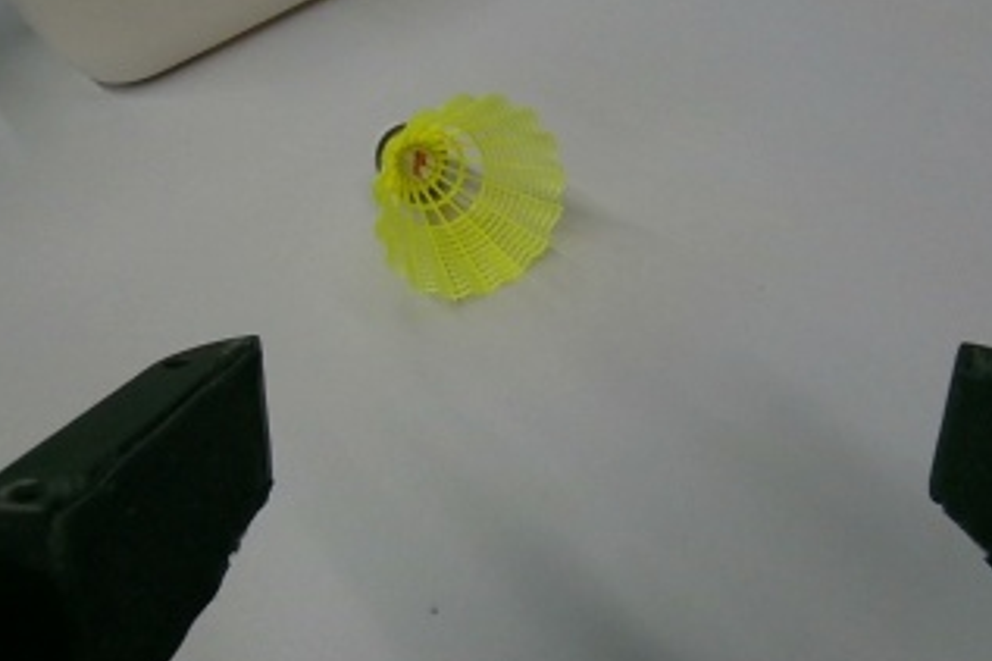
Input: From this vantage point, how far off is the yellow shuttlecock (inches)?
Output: 9.7in
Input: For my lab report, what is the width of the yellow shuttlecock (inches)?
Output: 2.4in
